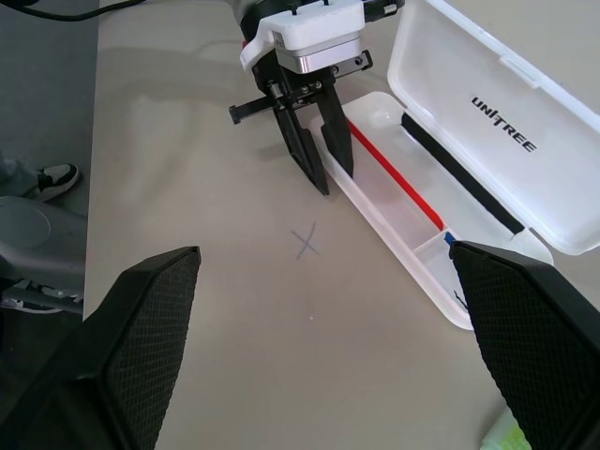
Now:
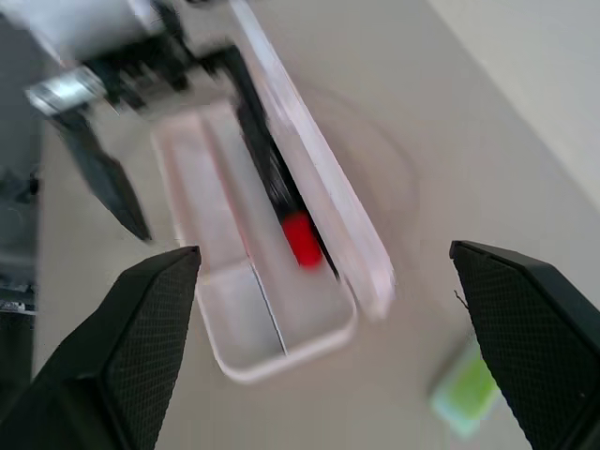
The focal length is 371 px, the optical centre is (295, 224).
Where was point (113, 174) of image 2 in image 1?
moved
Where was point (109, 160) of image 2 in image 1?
moved
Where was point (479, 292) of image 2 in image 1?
on the gripper
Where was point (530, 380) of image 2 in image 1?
on the gripper
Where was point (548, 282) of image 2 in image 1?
on the gripper
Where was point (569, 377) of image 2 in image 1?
on the gripper
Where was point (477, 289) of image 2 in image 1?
on the gripper
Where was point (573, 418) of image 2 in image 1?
on the gripper
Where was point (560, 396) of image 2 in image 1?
on the gripper
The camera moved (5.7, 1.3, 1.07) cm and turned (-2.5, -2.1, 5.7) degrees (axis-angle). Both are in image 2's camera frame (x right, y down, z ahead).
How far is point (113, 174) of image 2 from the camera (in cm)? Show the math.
Match in image 1: it moved, so can't triangulate
Estimated depth ~ 18.0 cm
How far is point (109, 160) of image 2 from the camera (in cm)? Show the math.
Match in image 1: it moved, so can't triangulate
Estimated depth ~ 18.0 cm
